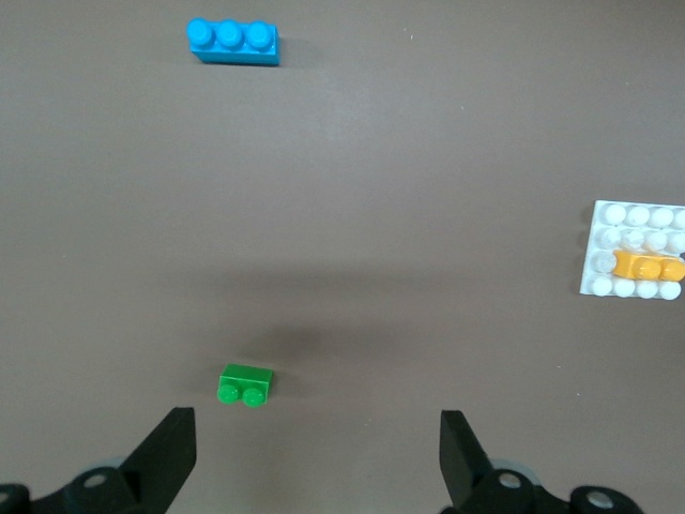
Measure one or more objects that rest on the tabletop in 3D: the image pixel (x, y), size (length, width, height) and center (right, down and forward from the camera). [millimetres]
1. blue toy brick: [228, 41], [92, 36, 53], [-117, -236, 464] mm
2. green toy brick: [249, 384], [62, 32, 51], [-126, 166, 540] mm

